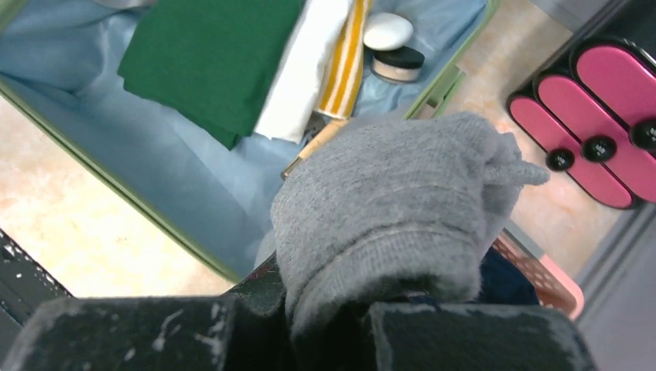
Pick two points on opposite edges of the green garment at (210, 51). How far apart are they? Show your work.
Physical size ≈ 17.1 cm
Edges: (139, 23), (273, 77)
Size in the image = √((273 − 139)² + (77 − 23)²) = 144 px
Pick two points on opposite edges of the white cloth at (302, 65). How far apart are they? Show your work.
Physical size ≈ 4.9 cm
Edges: (282, 58), (323, 73)
Size in the image = √((323 − 282)² + (73 − 58)²) = 44 px
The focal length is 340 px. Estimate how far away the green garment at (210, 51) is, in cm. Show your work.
Depth = focal length × physical size / size in the image = 340 × 17.1 / 144 = 40.4 cm
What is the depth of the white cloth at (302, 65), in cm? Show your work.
Depth = focal length × physical size / size in the image = 340 × 4.9 / 44 = 37.9 cm
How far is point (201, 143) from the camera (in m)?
0.439
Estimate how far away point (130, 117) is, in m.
0.445
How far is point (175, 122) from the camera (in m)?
0.444
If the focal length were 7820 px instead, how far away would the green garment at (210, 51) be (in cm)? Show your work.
Depth = focal length × physical size / size in the image = 7820 × 17.1 / 144 = 928.6 cm
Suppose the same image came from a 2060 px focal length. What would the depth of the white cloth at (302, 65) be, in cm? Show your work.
Depth = focal length × physical size / size in the image = 2060 × 4.9 / 44 = 229.4 cm
